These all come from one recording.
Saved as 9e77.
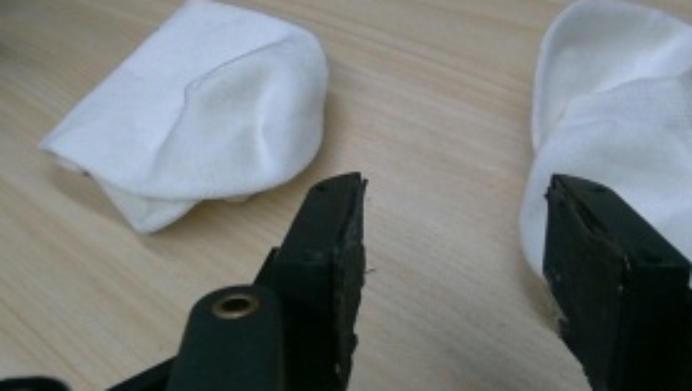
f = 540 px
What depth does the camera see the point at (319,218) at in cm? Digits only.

8.4

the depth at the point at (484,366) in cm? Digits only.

13.1

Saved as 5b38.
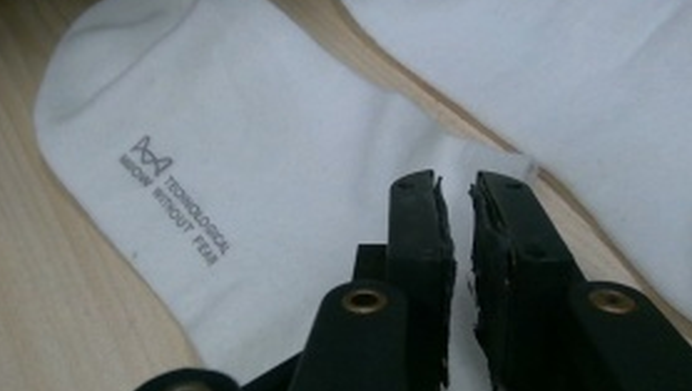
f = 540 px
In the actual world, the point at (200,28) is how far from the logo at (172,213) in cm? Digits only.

6.8

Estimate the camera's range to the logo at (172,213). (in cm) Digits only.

15.2

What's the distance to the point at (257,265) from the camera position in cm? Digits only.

13.9

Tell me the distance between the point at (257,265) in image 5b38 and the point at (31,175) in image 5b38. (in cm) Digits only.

7.8

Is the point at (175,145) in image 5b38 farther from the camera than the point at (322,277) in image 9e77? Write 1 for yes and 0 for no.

1

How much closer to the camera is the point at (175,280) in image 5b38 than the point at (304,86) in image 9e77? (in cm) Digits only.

3.5

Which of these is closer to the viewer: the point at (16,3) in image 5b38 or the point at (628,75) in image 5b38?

point at (628,75) in image 5b38

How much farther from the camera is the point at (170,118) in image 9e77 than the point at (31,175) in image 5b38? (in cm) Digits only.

2.8

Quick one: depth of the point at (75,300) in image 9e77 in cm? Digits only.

17.2

